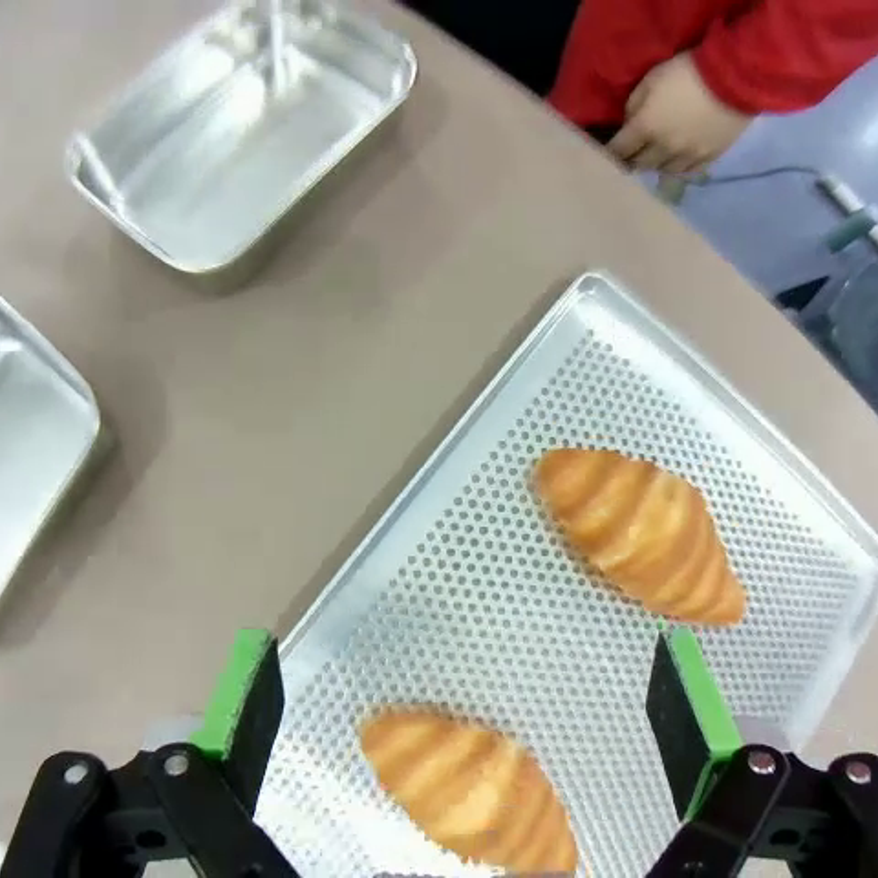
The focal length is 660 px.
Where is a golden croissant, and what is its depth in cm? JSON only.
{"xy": [633, 516], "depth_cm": 33.2}
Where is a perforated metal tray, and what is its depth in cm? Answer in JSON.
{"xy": [461, 611], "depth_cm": 35.2}
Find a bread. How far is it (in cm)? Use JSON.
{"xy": [471, 785], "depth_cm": 29.5}
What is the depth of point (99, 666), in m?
0.311
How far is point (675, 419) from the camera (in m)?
0.391
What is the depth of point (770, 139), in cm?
158.3
